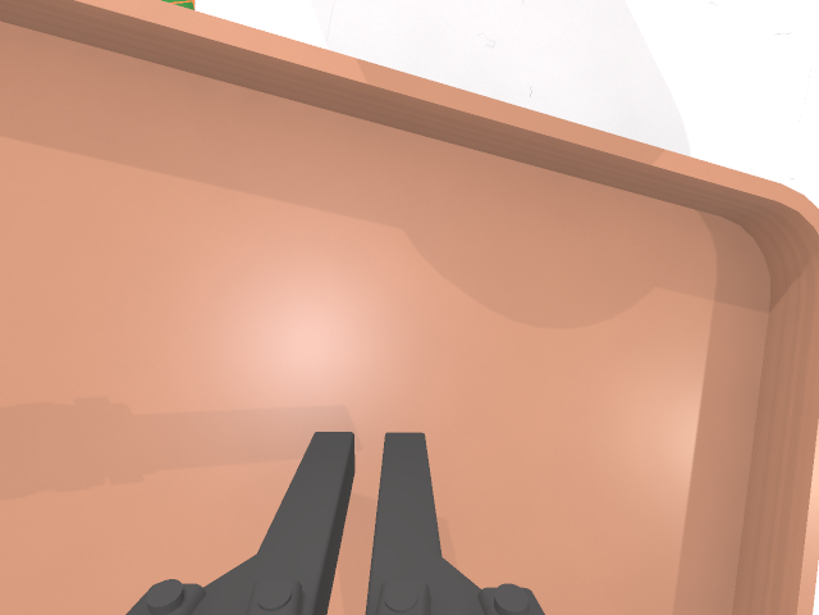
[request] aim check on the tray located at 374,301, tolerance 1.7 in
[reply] Yes
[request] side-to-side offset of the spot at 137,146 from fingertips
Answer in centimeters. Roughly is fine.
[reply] 6 to the left
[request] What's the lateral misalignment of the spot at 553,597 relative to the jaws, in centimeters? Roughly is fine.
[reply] 5 to the right
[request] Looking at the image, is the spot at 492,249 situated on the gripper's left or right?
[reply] right
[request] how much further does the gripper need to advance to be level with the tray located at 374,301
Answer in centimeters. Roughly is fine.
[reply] 2
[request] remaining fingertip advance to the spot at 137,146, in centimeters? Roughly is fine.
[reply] 2
